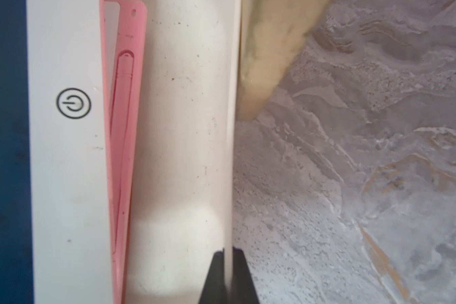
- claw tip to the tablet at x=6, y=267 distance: 8 centimeters
